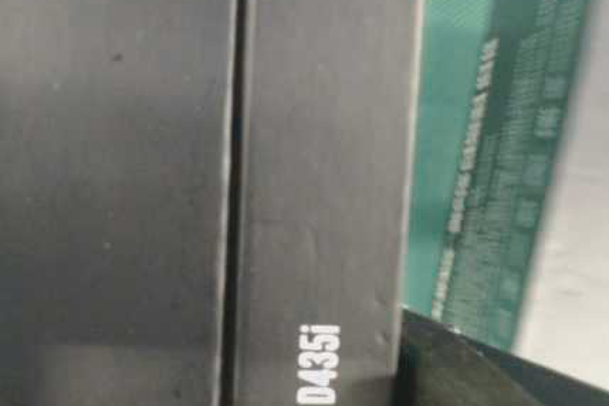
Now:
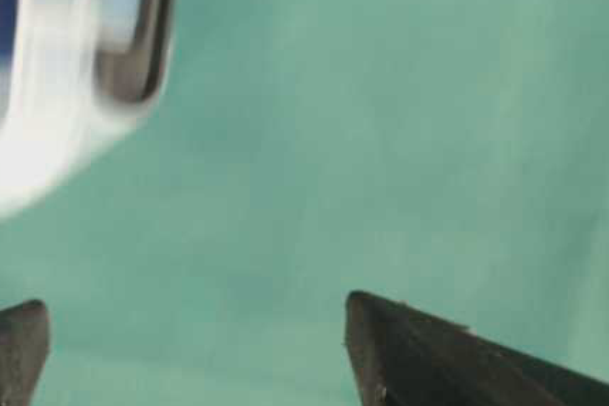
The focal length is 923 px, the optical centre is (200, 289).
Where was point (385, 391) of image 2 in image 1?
on the gripper
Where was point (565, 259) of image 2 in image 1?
out of view
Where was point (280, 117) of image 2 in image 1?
out of view
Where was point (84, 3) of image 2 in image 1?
out of view
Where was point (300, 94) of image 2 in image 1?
out of view
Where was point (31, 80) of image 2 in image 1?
out of view
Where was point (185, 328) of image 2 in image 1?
out of view
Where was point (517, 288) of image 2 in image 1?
out of view
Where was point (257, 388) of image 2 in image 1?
out of view
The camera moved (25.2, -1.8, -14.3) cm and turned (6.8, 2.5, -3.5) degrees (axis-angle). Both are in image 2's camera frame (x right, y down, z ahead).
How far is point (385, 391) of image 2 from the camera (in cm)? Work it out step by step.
Same point in image 1: it moves with the camera, so can't triangulate
Estimated depth ~ 14.0 cm
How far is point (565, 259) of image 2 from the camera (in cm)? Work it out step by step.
Same point in image 1: out of view, so can't triangulate
Estimated depth ~ 35.0 cm
